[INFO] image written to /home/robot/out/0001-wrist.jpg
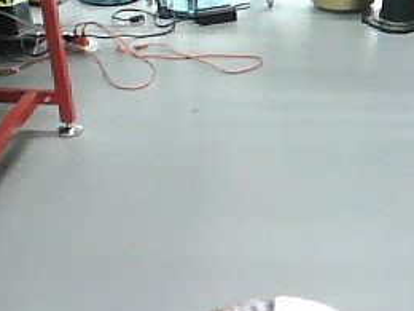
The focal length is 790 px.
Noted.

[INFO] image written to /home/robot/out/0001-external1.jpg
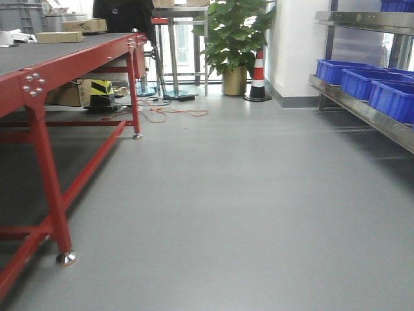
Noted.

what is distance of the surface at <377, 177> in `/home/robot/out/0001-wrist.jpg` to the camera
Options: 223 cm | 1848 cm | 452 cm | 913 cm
223 cm
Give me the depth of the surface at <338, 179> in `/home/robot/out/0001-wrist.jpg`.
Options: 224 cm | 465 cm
224 cm
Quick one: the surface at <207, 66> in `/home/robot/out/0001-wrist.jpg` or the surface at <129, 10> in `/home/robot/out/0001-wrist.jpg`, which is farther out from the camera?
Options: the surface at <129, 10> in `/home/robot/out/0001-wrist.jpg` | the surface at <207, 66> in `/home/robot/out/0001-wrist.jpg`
the surface at <129, 10> in `/home/robot/out/0001-wrist.jpg`
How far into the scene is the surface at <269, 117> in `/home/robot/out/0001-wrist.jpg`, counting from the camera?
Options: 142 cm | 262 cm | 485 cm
262 cm
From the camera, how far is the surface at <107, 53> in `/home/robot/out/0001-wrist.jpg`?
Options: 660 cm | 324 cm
324 cm
